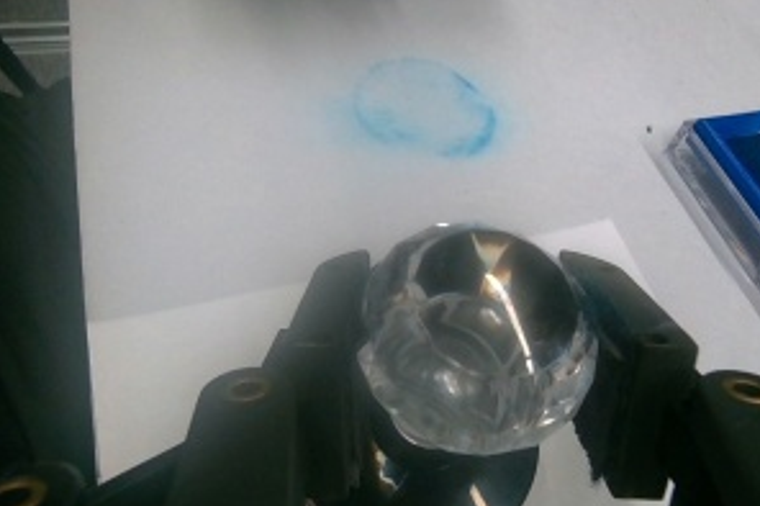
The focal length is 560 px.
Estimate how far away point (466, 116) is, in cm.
18.8
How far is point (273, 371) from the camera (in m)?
0.076
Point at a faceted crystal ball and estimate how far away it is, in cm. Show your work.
Location: (453, 345)
Opposite edges: (367, 330), (595, 351)
Size in pixels = sqrt((595 - 367)**2 + (351 - 330)**2) = 229 px
Physical size ~ 3.5 cm
Depth = focal length * physical size / size in pixels = 560 * 3.5 / 229 = 8.6 cm
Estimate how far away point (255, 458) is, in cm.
6.0
